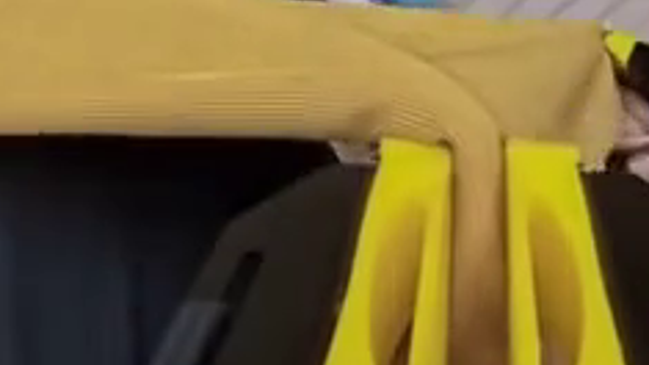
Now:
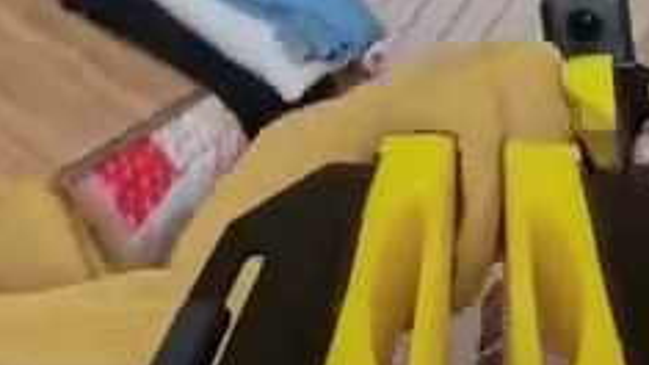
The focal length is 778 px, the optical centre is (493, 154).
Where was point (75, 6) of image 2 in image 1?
out of view
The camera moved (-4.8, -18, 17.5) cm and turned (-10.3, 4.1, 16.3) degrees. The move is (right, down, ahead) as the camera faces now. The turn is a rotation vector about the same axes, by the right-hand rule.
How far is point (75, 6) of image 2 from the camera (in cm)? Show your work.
Same point in image 1: out of view, so can't triangulate
Estimated depth ≈ 80.2 cm
